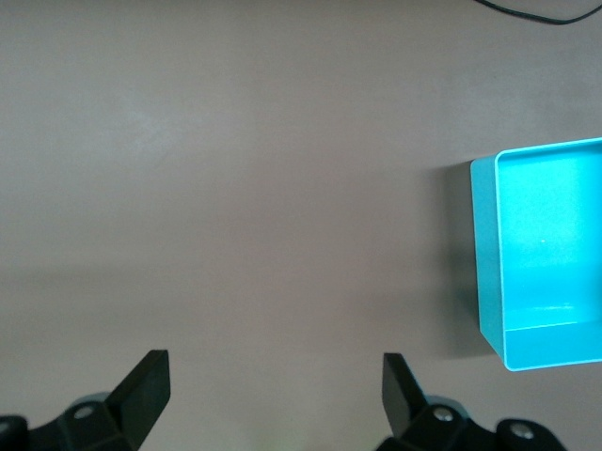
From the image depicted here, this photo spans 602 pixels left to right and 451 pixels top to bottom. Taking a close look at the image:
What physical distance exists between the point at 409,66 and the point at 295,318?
0.445 metres

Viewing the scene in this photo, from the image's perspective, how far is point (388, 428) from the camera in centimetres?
64.9

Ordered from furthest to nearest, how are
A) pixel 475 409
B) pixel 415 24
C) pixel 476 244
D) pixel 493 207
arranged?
1. pixel 475 409
2. pixel 476 244
3. pixel 415 24
4. pixel 493 207

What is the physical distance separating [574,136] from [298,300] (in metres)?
0.515

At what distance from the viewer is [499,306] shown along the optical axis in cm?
52.2

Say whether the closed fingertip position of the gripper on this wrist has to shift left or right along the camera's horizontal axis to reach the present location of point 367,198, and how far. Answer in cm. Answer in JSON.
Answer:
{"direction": "right", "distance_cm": 11.4}

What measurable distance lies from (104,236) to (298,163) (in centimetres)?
34.4

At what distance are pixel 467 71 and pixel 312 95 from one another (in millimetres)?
243

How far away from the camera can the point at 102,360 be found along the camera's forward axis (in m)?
0.635

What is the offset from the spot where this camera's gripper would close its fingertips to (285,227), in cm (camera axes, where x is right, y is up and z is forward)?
(-1.8, 5.8, 43.3)

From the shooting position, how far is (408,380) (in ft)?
0.404

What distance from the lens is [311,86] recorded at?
564mm

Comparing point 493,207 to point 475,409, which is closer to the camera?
point 493,207

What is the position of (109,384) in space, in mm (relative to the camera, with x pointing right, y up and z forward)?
(-344, -281, 641)

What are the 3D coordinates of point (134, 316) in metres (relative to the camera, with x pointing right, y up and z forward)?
(-0.291, -0.154, 0.622)

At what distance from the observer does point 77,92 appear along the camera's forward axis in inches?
22.39

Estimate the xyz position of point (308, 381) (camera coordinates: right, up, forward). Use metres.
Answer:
(0.008, -0.272, 0.637)

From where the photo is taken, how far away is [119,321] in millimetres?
624

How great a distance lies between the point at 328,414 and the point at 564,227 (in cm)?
51.1

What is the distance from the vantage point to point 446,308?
2.017ft

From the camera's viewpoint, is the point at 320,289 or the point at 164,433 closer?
the point at 320,289

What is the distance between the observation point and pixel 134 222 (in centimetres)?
59.8

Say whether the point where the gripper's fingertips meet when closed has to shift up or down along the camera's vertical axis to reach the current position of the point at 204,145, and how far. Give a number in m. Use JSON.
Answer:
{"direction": "up", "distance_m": 0.190}

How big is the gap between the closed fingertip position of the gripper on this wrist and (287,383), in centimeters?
52.1

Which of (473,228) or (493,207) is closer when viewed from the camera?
(493,207)

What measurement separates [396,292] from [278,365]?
24.0 centimetres

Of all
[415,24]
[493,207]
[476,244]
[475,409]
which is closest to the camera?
[493,207]
